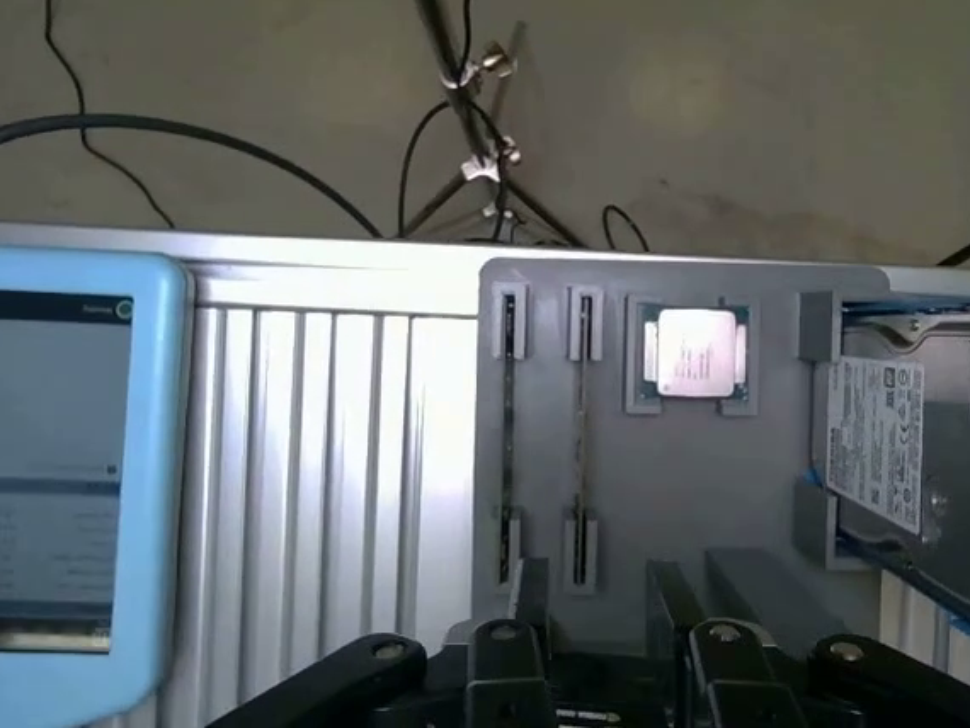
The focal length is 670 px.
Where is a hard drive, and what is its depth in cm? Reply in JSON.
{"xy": [947, 455], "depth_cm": 22.5}
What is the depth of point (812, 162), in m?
1.203
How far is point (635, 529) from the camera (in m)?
0.335
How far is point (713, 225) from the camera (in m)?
1.195
